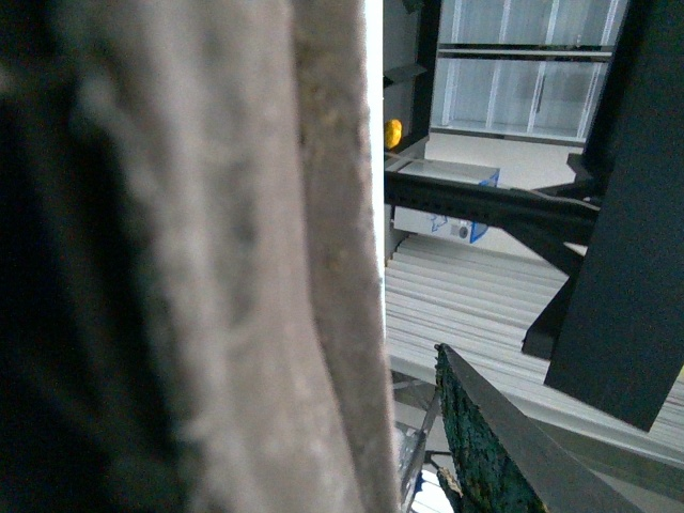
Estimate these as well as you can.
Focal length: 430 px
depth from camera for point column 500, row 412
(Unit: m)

About 0.08 m from the camera.

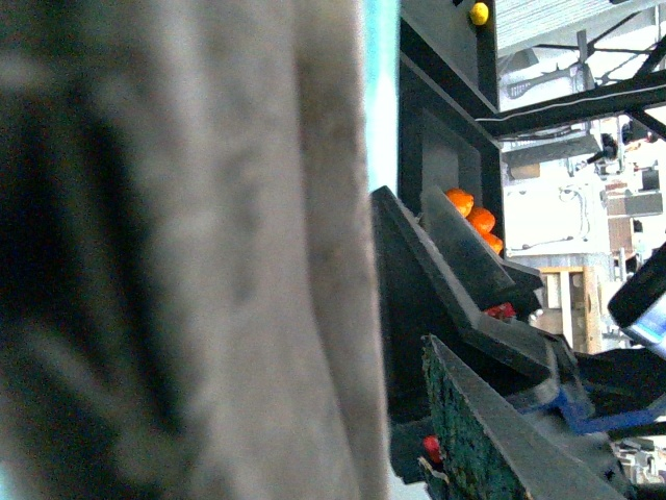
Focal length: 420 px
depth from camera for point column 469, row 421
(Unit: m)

About 0.07 m from the camera.

